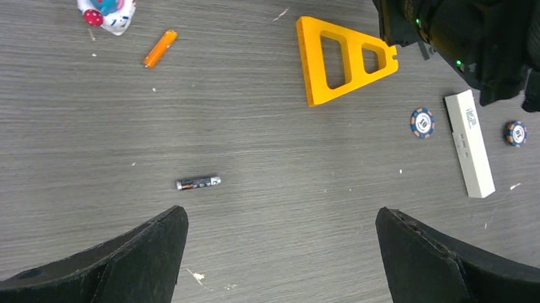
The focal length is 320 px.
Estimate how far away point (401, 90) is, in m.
0.418
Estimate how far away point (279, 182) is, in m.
0.355
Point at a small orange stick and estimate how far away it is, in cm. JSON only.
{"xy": [160, 49], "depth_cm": 29.7}
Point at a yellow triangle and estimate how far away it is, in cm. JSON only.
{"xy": [343, 60], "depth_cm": 38.1}
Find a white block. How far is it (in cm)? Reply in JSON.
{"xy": [470, 142], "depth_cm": 43.6}
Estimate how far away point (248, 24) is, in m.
0.337
